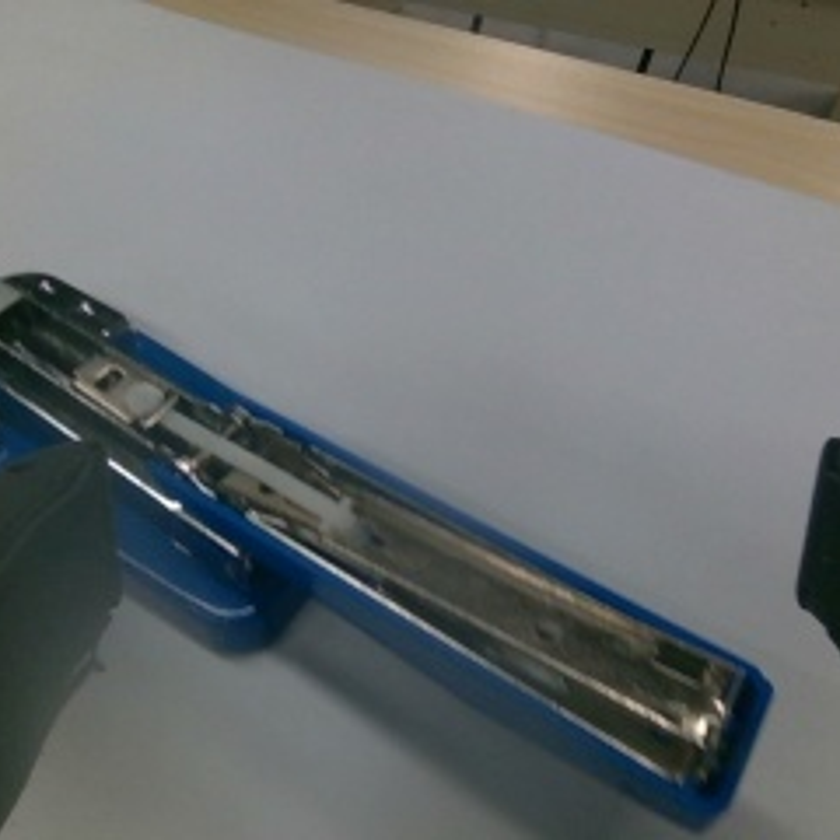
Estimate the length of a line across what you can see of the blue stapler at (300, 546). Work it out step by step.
True size ≈ 4.7 cm
Endpoints: (242, 650), (351, 455)
Size in pixels = √((351 − 242)² + (650 − 455)²) = 223 px
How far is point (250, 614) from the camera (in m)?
0.15
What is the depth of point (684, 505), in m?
0.18
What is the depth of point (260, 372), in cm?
21.1
